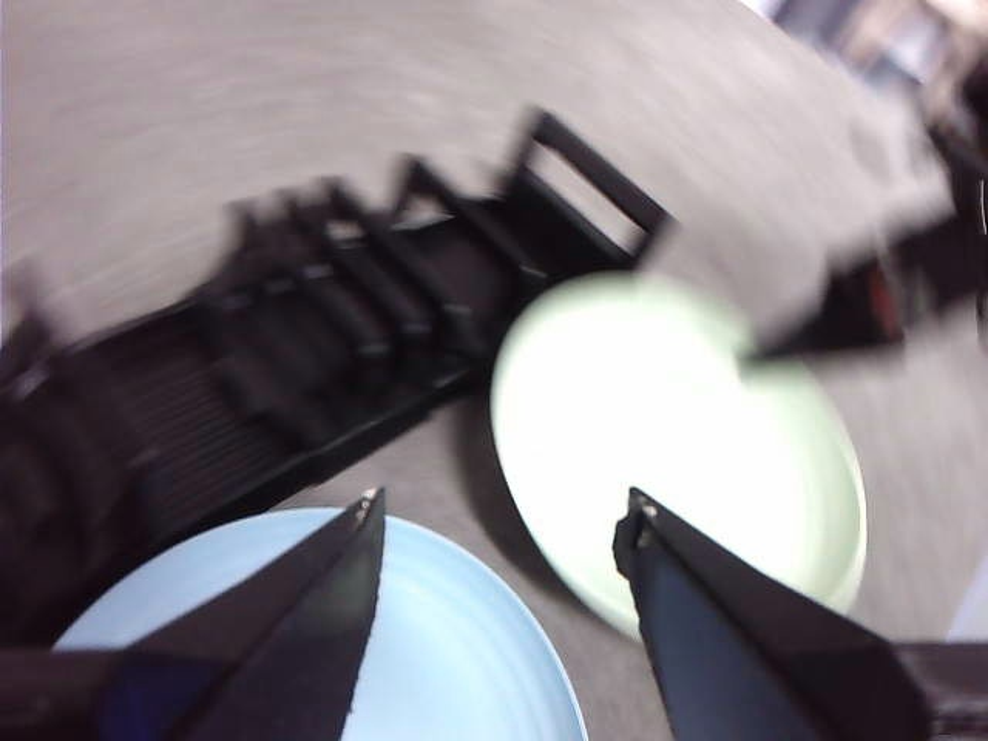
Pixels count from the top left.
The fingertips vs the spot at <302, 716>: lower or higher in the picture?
higher
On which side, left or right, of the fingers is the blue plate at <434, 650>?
left
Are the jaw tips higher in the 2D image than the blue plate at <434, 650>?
yes
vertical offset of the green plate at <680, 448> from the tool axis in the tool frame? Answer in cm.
down: 11.3 cm
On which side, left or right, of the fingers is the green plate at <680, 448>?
right
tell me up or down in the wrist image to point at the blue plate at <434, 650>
down
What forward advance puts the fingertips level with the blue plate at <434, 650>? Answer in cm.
roughly 12.3 cm
